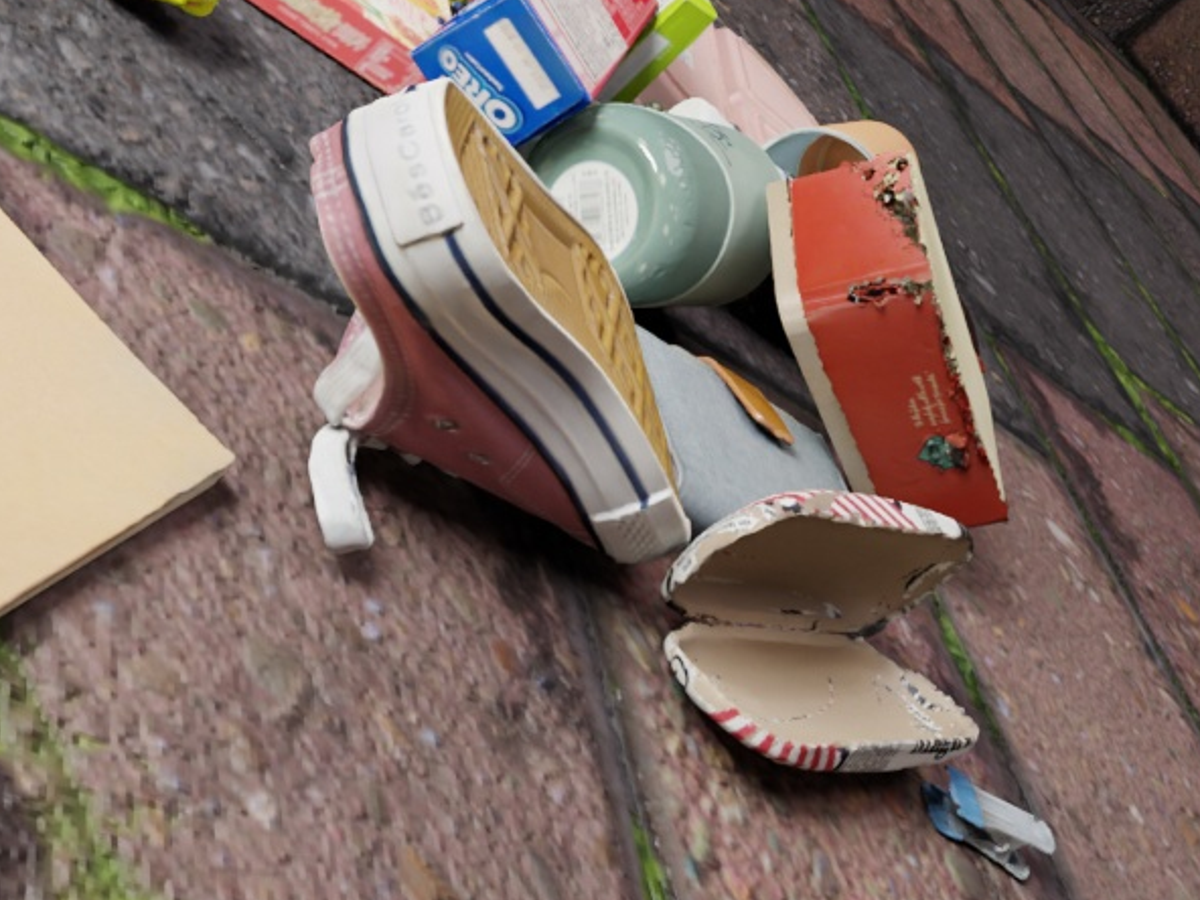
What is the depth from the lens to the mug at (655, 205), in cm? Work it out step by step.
Edges: (537, 177), (786, 177)
Real size across the line of sight: about 10.5 cm
Size in the image = 786 - 537 = 249 px
Focal length: about 1860 px
Depth = focal length * real size / size in the image = 1860 * 10.5 / 249 = 78.4 cm
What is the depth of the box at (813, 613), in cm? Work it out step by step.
Edges: (674, 562), (964, 562)
Real size across the line of sight: about 9.9 cm
Size in the image = 964 - 674 = 290 px
Depth = focal length * real size / size in the image = 1860 * 9.9 / 290 = 63.5 cm
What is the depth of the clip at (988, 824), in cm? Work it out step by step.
Edges: (927, 784), (1044, 855)
Real size across the line of sight: about 5.0 cm
Size in the image = sqrt((1044 - 927)^2 + (855 - 784)^2) = 137 px
Depth = focal length * real size / size in the image = 1860 * 5.0 / 137 = 67.9 cm
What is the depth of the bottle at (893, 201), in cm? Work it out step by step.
Edges: (881, 122), (954, 366)
Real size across the line of sight: about 12.2 cm
Size in the image = sqrt((954 - 881)^2 + (366 - 122)^2) = 255 px
Depth = focal length * real size / size in the image = 1860 * 12.2 / 255 = 89.0 cm
